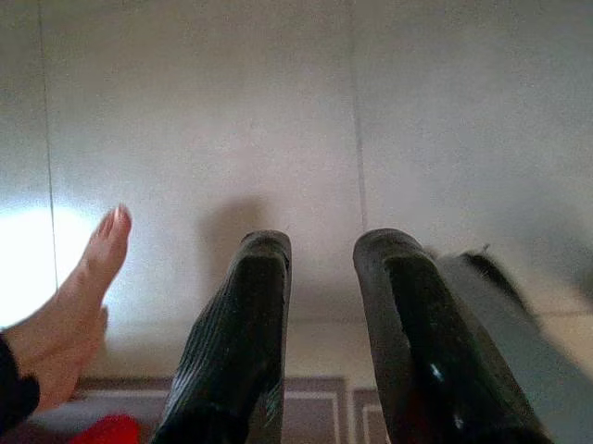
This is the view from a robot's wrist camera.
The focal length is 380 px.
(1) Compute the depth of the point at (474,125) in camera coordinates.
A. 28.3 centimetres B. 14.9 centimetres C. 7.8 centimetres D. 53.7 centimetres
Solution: D
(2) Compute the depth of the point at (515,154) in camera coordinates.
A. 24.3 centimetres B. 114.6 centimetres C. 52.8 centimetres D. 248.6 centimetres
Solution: C
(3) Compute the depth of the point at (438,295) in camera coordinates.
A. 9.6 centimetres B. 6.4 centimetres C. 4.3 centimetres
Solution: B
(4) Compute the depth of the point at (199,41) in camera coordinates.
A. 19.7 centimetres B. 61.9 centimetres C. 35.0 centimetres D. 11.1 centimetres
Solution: B
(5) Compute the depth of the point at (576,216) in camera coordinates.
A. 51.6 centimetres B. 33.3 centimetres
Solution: A
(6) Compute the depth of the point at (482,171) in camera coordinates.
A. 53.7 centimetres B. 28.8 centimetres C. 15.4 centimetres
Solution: A
